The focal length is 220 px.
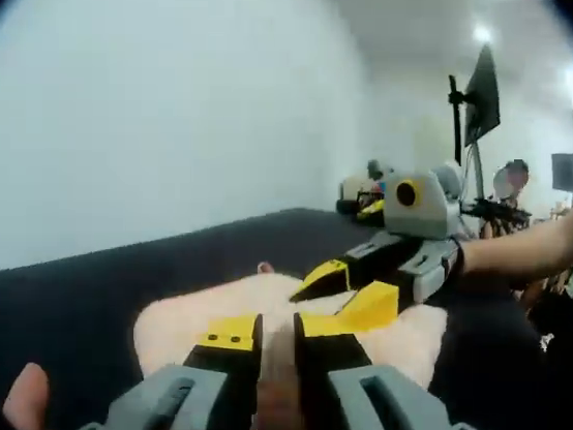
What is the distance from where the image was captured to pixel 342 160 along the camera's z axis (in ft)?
3.410

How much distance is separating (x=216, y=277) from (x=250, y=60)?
1.891ft

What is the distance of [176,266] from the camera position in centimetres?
27.3

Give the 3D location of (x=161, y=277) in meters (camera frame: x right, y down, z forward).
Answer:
(-0.156, 0.079, 0.235)

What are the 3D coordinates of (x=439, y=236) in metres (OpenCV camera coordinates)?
(0.138, 0.019, 0.163)

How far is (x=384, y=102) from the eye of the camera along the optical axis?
1.416 meters

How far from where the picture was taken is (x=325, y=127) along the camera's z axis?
869mm

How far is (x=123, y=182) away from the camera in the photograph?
1.059ft

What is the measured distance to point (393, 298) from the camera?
0.392ft

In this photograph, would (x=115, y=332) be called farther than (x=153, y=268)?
No

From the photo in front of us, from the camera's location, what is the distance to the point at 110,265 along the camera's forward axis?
0.242m

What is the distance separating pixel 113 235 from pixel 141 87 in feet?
0.960

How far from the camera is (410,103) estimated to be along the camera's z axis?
137.2 centimetres

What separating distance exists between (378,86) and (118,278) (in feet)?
6.051

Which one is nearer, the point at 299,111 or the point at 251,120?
the point at 251,120

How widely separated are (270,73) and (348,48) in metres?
0.826

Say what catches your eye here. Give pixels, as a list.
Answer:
- dark table [78,299]
- stand [456,133]
- pale pink towel [179,323]

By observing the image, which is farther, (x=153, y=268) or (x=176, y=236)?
(x=176, y=236)
